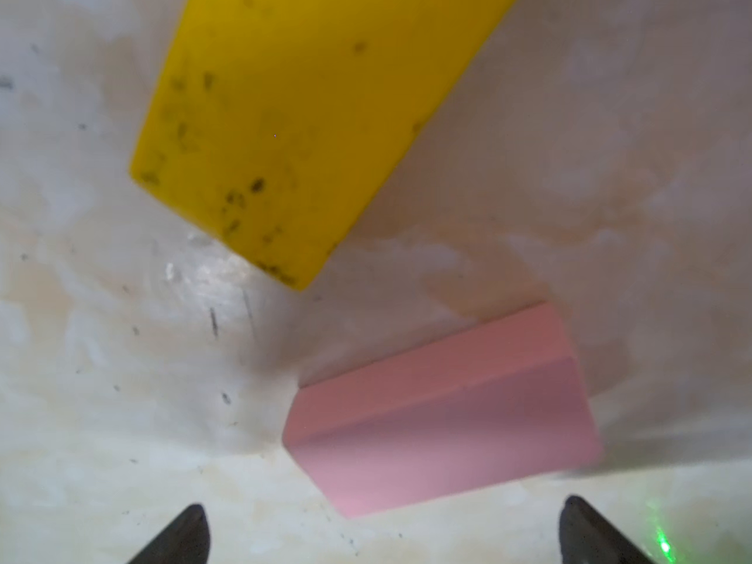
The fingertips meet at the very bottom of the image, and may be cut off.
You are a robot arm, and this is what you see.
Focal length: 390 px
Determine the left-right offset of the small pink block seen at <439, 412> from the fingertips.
Roughly 1.2 cm to the right for the small pink block seen at <439, 412>.

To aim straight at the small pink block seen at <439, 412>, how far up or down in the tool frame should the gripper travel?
The small pink block seen at <439, 412> is 3.6 cm up.

